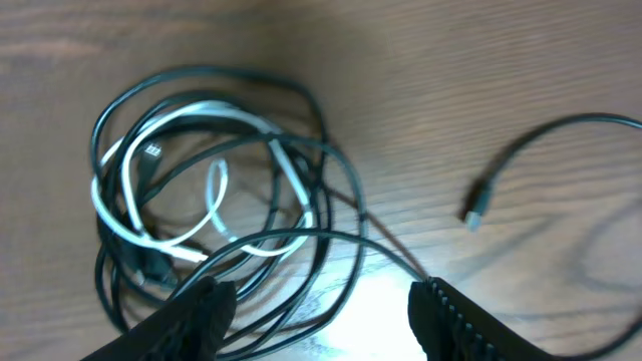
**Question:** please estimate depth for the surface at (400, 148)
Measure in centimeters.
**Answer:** 22.5 cm.

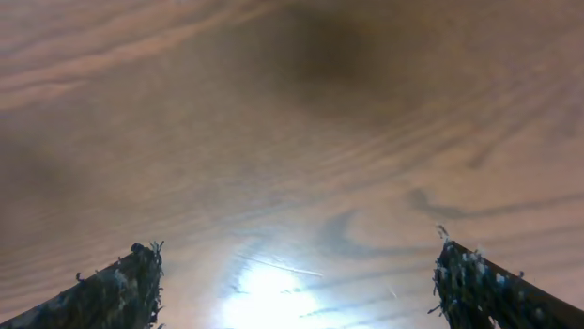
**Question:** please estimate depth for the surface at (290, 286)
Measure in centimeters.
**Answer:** 25.4 cm.

